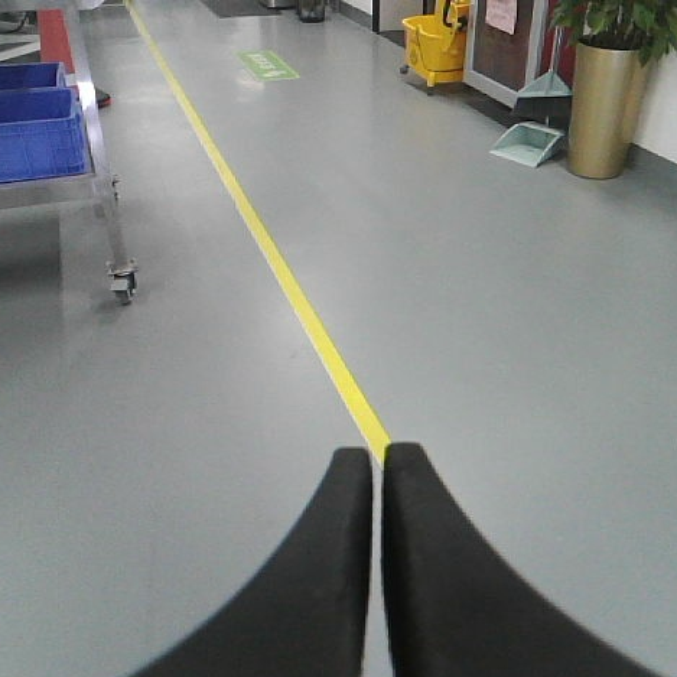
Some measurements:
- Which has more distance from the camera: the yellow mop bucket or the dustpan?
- The yellow mop bucket is deeper.
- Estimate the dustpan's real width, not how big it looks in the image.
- Best guess: 0.28 m.
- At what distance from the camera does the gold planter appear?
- Estimated at 2.85 m.
